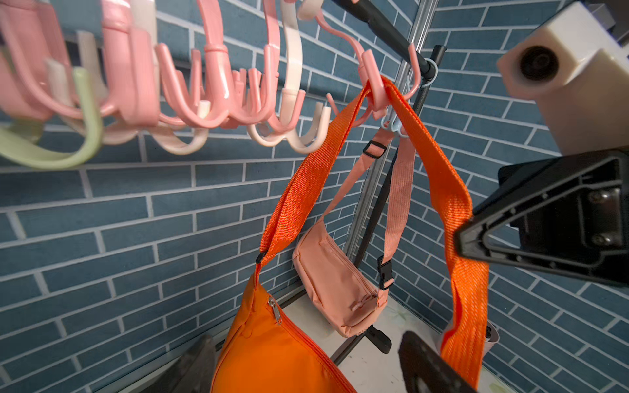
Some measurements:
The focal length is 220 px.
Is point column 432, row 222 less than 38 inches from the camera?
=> yes
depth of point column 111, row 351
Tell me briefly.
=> It's about 15.2 inches away.
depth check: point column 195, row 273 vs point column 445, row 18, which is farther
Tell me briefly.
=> I'd go with point column 445, row 18.
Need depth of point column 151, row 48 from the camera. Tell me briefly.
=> Approximately 4.0 inches.
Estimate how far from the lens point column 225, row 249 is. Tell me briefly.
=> About 18.3 inches from the camera.
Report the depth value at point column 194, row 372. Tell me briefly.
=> That's 2.7 inches.
